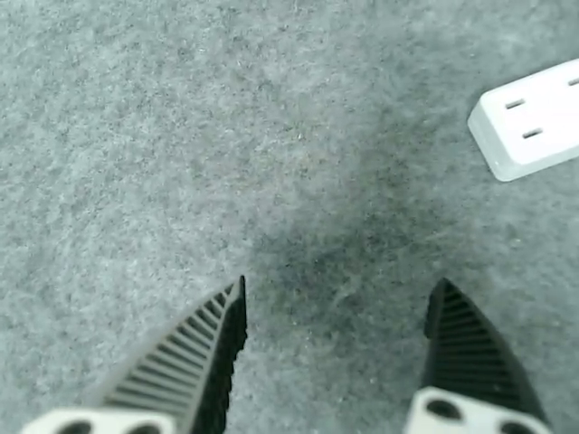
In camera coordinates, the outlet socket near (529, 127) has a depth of 11.5 cm.
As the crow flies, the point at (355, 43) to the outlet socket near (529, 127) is 6.2 cm.
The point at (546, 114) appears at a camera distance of 11.4 cm.
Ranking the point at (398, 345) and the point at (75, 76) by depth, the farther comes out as the point at (75, 76).
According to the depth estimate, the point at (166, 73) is 15.1 cm from the camera.
